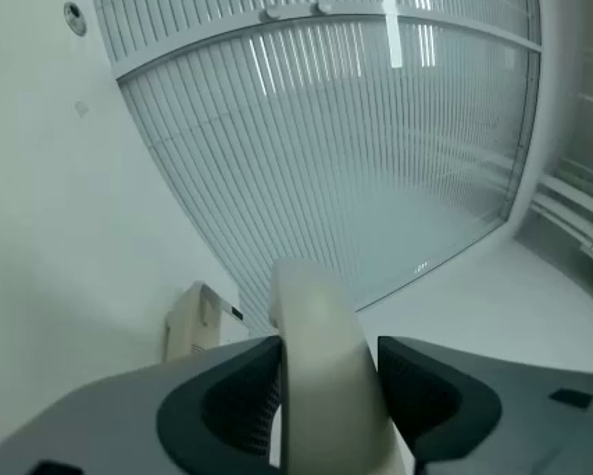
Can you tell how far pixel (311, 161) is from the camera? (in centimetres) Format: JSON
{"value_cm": 53.6}

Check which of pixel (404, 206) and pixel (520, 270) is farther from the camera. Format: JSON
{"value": "pixel (520, 270)"}

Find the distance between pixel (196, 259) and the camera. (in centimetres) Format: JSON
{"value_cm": 47.4}

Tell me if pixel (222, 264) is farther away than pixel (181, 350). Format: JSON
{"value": true}

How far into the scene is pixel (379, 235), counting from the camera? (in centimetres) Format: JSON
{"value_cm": 75.8}

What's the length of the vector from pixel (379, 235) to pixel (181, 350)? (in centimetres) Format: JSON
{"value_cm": 71.8}

